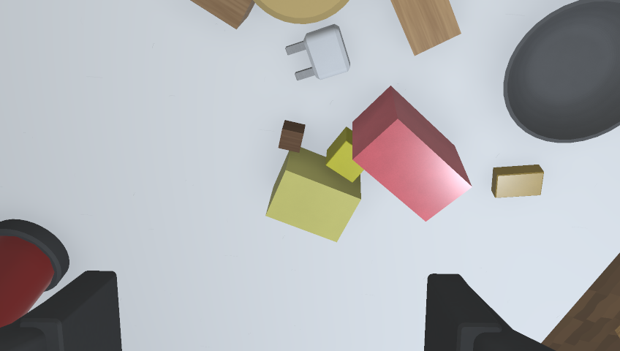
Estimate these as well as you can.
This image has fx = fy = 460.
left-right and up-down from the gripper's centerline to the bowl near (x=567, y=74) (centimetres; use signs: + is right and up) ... (20.7, 6.8)
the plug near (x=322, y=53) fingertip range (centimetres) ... 28.7
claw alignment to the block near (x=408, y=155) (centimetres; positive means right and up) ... (7.7, 0.8)
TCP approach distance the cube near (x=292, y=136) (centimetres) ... 30.1
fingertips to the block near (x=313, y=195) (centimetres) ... 28.8
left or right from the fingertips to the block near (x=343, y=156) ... right
